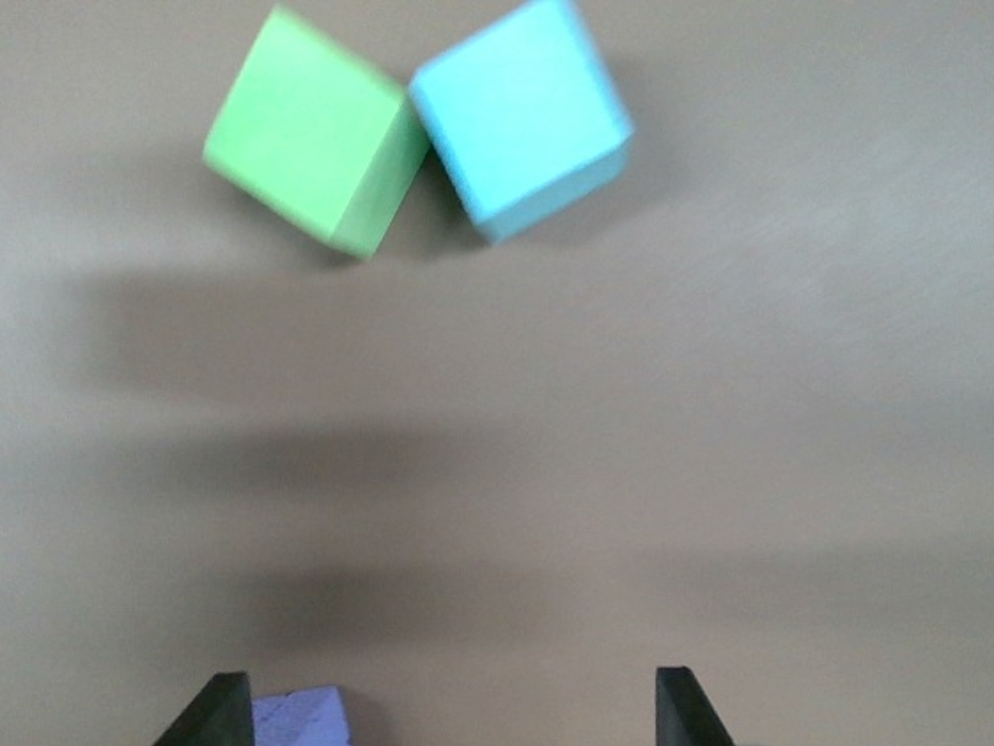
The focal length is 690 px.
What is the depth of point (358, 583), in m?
0.339
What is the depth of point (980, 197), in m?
0.289
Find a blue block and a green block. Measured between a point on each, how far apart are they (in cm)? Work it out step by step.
Blue block: at (523, 114), depth ≈ 24.4 cm
Green block: at (318, 133), depth ≈ 24.9 cm
Difference in the image plane ≈ 7.5 cm
Depth difference = 24.9 − 24.4 = 0.5 cm
Straight-line distance = √(difference in the image plane² + depth difference²) = √(7.5² + 0.5²) = 7.5 cm
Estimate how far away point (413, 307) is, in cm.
31.7
